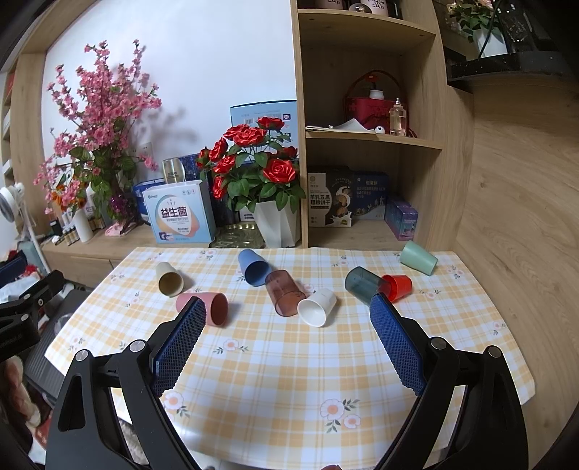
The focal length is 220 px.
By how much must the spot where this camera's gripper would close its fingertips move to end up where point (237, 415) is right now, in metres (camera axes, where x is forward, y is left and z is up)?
(0.141, 0.078, -0.243)

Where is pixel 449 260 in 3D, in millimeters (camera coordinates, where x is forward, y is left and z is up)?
(593, -542, -67)

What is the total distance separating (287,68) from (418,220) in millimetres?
802

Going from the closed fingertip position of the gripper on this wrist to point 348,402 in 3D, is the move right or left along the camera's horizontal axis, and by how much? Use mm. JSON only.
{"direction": "right", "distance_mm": 101}

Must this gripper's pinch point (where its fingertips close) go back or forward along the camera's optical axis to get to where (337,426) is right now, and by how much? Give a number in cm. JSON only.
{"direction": "forward", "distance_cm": 11.6}

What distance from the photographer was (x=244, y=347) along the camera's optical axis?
1.306 ft

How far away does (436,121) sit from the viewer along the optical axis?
495mm

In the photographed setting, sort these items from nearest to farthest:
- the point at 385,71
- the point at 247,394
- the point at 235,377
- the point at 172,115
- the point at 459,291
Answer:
the point at 247,394 < the point at 235,377 < the point at 459,291 < the point at 385,71 < the point at 172,115

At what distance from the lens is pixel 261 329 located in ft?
1.444

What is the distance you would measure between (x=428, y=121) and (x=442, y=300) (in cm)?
55.6

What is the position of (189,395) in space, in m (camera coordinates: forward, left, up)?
(0.295, 0.168, -0.272)

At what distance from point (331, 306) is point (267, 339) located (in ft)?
0.479

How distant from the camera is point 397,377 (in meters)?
0.303

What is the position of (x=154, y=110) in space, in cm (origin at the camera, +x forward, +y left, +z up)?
(85.1, 66.5, 66.2)

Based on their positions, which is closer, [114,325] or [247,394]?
[247,394]

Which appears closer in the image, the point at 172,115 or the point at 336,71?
the point at 336,71

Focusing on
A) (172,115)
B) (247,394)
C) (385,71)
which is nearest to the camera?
(247,394)

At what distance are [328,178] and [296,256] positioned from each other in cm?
32.6

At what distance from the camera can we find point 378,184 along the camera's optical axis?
2.812ft

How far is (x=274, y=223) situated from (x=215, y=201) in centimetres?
33.6

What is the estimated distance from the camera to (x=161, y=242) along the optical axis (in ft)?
2.807

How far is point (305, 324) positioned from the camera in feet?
1.464

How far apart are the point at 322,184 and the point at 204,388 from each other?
2.422ft

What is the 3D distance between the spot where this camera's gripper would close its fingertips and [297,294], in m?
0.329

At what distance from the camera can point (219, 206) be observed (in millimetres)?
902

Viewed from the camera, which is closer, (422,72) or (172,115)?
(422,72)

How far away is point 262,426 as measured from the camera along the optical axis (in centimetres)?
25.4
